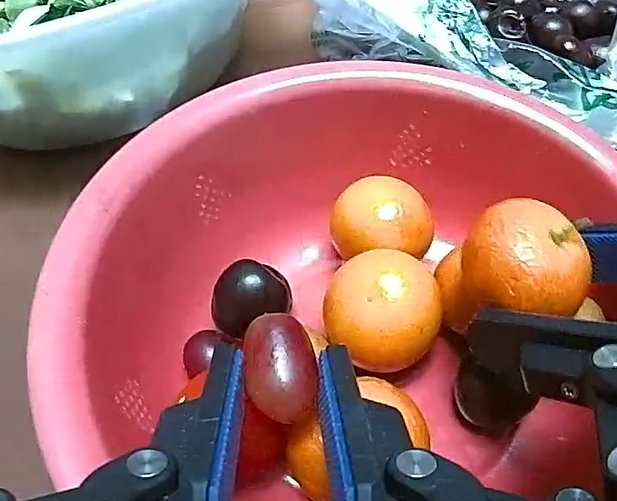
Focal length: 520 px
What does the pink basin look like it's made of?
It appears to be made of plastic.

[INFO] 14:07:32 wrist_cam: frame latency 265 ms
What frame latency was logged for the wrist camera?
265 ms

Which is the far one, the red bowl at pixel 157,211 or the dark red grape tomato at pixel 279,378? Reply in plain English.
For the red bowl at pixel 157,211 versus the dark red grape tomato at pixel 279,378, the deeper object is the red bowl.

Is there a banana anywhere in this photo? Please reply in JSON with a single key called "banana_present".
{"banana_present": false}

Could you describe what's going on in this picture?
A black gripper with blue-lined fingers is holding a reddish, grape-like fruit over a pink basin that contains orange citrus fruits and some dark round fruits. A second black gripper is at the right, next to one of the orange fruits. Behind the basin are a pale bowl of leafy greens and a clear plastic bag with more dark fruit.

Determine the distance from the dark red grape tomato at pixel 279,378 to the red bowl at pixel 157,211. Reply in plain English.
The Euclidean distance from the dark red grape tomato at pixel 279,378 to the red bowl at pixel 157,211 measures 7.2cm.

